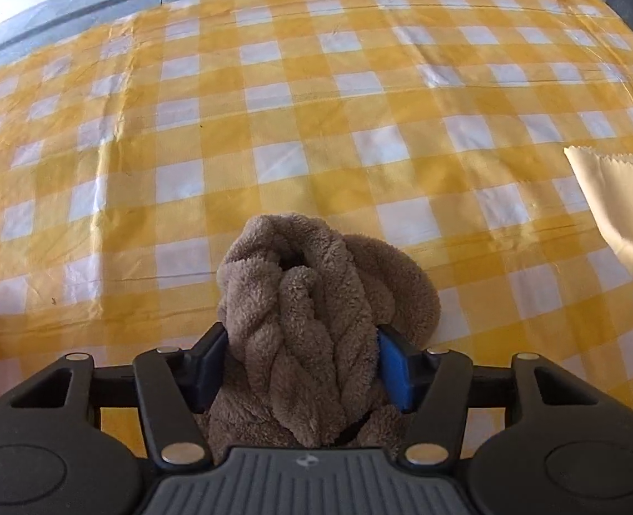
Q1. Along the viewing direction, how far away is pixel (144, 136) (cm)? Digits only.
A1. 25.2

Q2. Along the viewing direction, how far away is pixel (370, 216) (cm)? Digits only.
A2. 22.7

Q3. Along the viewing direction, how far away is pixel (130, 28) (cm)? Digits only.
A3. 31.0

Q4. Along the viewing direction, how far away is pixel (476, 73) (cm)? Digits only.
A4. 27.5

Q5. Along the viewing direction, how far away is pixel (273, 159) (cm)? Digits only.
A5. 24.3

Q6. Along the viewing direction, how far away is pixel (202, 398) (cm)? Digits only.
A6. 10.5

